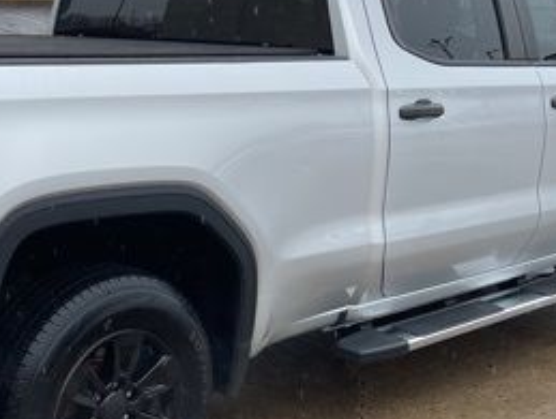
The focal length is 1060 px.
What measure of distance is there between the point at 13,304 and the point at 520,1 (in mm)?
2726

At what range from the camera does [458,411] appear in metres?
4.44

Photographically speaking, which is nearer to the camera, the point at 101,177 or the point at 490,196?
the point at 101,177

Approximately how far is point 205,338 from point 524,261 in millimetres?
1919

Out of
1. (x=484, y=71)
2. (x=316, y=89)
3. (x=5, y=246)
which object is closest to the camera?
(x=5, y=246)

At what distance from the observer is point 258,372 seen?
4.76m

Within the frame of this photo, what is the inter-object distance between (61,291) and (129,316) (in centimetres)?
23

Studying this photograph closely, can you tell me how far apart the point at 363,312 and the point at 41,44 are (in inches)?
61.8

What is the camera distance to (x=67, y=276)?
302cm

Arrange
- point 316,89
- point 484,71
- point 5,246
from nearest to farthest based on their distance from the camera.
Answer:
point 5,246 < point 316,89 < point 484,71

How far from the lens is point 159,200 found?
120 inches

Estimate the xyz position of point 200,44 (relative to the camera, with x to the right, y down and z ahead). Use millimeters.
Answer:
(-303, -647, 4130)

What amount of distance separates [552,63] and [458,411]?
1528 millimetres

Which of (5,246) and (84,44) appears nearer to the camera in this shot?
(5,246)

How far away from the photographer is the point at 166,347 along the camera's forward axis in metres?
3.25

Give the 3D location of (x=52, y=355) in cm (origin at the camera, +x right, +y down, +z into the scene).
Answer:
(-61, 40, 285)

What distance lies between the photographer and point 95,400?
310 centimetres

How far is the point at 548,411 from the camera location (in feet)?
14.8

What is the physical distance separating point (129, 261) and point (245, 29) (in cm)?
120

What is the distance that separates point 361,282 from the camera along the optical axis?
153 inches

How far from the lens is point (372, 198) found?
3804 millimetres

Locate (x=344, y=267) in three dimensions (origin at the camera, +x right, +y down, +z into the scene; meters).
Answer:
(0.23, 0.20, 3.77)
